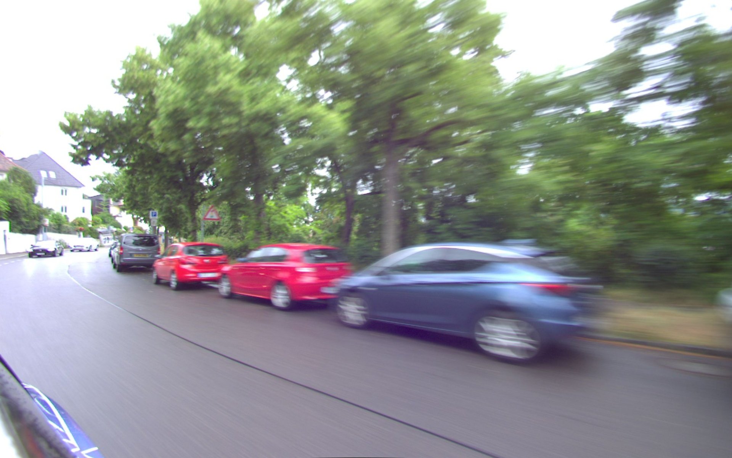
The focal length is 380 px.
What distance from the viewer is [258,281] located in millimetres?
8656

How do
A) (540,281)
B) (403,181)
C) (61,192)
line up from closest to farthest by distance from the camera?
(540,281) < (403,181) < (61,192)

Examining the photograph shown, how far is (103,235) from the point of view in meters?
65.5

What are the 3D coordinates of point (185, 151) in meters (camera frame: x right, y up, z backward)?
(-5.06, 2.15, -11.01)

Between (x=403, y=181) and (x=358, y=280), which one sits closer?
(x=358, y=280)

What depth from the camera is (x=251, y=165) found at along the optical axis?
13722 mm

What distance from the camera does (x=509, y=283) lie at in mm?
4537

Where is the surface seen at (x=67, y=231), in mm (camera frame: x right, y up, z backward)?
(-41475, -537, -53803)

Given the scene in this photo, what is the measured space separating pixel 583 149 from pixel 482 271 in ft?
11.7

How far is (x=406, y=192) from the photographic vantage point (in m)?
16.6

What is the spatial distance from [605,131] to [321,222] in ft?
99.9

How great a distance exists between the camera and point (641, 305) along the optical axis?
6.46 m

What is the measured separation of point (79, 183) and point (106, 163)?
65679 millimetres

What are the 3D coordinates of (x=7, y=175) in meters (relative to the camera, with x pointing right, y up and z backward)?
(-39.91, 5.71, -43.07)

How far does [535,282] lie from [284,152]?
9.18m

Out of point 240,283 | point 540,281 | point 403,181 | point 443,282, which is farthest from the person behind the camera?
point 403,181

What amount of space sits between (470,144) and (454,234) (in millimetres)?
4625

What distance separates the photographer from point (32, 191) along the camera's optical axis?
43666mm

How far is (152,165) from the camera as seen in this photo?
688 inches

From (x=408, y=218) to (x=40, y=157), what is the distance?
3130 inches

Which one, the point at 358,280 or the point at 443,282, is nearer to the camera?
the point at 443,282

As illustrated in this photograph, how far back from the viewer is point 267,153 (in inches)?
580

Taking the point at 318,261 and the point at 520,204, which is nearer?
the point at 318,261
